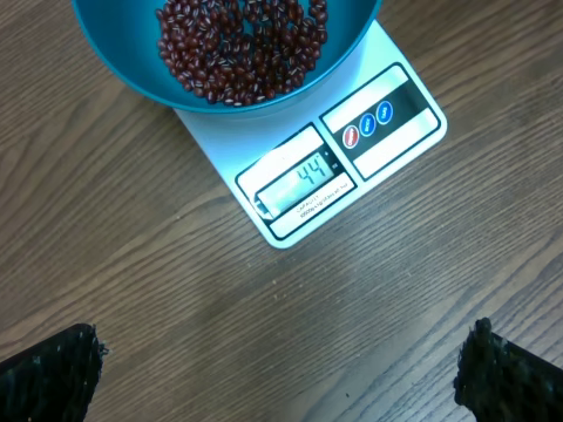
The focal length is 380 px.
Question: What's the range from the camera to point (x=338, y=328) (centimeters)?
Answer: 27.6 cm

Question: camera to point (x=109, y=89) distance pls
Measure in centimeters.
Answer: 30.1 cm

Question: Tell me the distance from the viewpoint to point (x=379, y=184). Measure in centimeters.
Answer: 27.9 cm

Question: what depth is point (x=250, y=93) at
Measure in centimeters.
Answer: 24.6 cm

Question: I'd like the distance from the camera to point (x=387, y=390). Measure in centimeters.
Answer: 27.1 cm

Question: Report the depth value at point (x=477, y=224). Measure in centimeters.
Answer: 27.2 cm

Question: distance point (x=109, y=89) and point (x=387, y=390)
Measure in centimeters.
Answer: 31.0 cm

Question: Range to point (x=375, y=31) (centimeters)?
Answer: 26.4 cm

